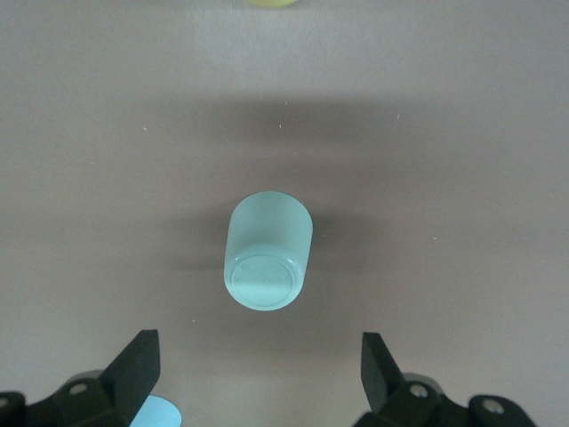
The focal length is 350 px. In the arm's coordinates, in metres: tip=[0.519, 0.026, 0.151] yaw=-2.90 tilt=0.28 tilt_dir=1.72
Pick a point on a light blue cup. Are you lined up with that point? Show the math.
Light blue cup: at (269, 235)
Going straight down, the gripper lands at: (272, 260)
Gap right in the picture ≈ -0.002 m
Gap up in the picture ≈ 0.011 m
Picture right, in the arm's axes = (cos(yaw), sin(yaw)) = (cos(-2.90), sin(-2.90)) = (-0.971, -0.239)
Picture up, in the arm's axes = (-sin(yaw), cos(yaw)) = (0.239, -0.971)
Move = gap right × picture right + gap up × picture up = -0.002 × (-0.971, -0.239) + 0.011 × (0.239, -0.971) = (0.005, -0.010) m
New position = tip + move = (0.519, 0.026) + (0.005, -0.010) = (0.524, 0.016) m
Length of the move = √(0.005² + (-0.010)²) = 0.011 m
Lined up (within 0.02 m)? 0.011 < 0.02, so yes
